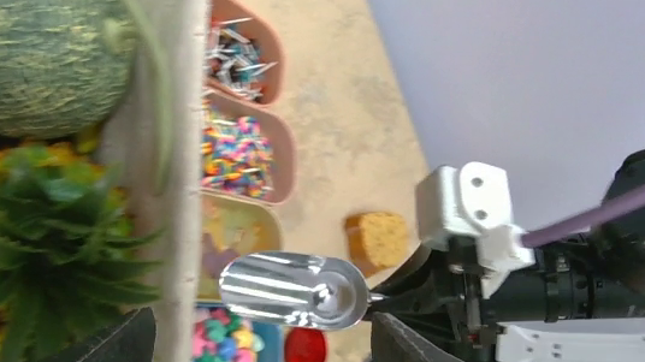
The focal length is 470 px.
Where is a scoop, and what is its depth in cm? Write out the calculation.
Location: (291, 290)
Endpoints: (220, 281), (371, 299)
Size in pixels = sqrt((371 - 220)**2 + (299 - 281)**2) = 152 px
True size ~ 11.9 cm
Distance from the camera = focal length * true size / size in pixels = 470 * 11.9 / 152 = 36.8 cm
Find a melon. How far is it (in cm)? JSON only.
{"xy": [16, 40], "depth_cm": 21.6}
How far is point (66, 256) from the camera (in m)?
0.179
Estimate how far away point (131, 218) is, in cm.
29.2
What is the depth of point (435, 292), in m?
0.292
